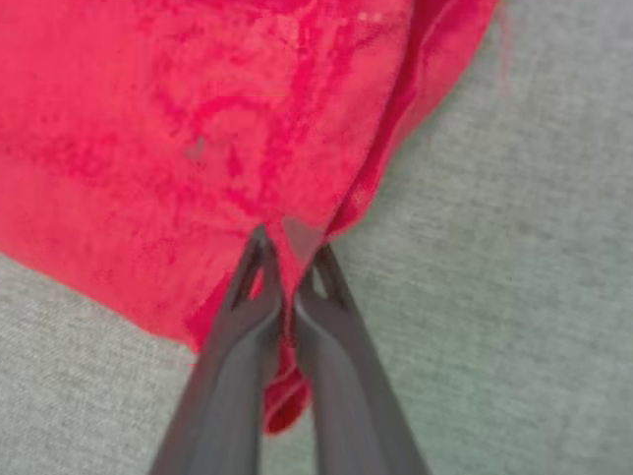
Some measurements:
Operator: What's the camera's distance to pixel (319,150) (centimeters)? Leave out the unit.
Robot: 10.3
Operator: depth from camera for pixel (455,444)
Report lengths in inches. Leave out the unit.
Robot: 4.5
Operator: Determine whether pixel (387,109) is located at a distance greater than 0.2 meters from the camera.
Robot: nope
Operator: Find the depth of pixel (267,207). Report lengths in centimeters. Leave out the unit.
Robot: 10.7
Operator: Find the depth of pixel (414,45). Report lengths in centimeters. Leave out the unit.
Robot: 10.5
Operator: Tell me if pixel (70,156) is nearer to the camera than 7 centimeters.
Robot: nope
